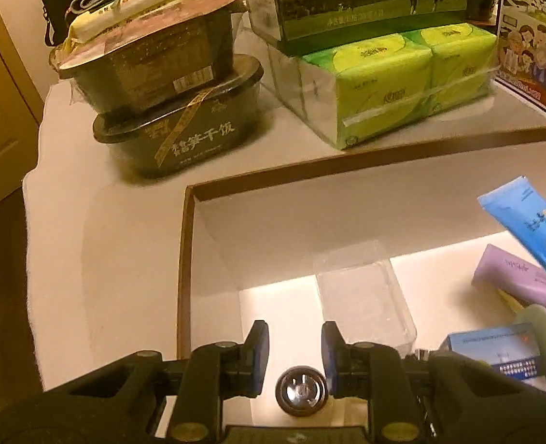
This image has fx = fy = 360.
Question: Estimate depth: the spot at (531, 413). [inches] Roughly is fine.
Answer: Roughly 2 in from the viewpoint.

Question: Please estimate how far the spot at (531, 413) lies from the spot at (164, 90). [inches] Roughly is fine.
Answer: They're about 15 in apart.

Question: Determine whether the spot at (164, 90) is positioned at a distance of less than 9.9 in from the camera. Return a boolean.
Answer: False

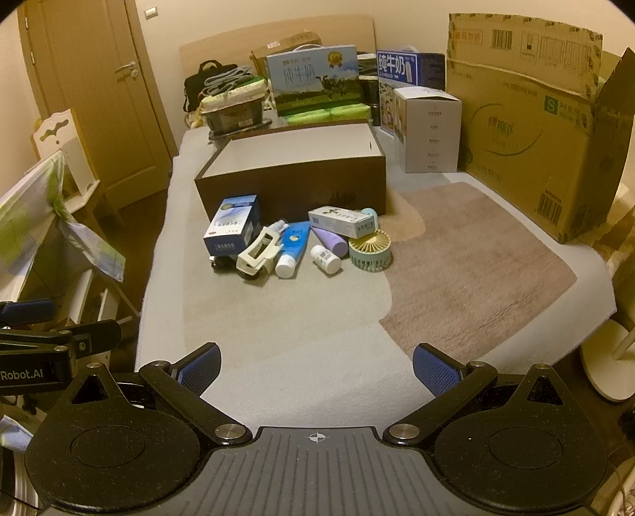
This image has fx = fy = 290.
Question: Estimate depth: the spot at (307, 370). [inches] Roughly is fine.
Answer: Roughly 13 in from the viewpoint.

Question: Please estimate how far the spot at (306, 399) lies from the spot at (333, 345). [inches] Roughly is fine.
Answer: They're about 3 in apart.

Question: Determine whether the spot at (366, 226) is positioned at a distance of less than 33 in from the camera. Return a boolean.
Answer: True

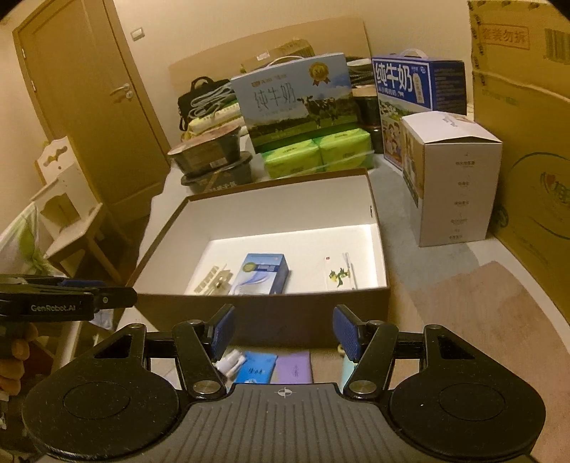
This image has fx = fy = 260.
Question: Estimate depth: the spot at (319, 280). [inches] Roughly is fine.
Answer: Roughly 16 in from the viewpoint.

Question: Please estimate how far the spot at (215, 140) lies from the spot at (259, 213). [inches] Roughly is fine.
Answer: They're about 10 in apart.

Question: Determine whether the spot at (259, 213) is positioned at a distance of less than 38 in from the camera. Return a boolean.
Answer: True

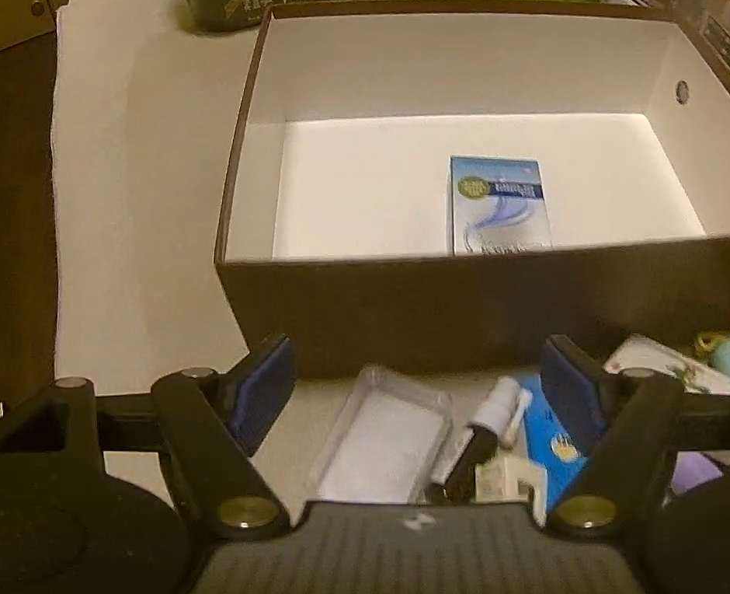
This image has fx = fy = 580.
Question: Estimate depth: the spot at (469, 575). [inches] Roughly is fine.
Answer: Roughly 2 in from the viewpoint.

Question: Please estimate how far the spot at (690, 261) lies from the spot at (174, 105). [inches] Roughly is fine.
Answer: They're about 18 in apart.

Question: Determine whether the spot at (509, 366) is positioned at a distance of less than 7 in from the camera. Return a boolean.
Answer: False

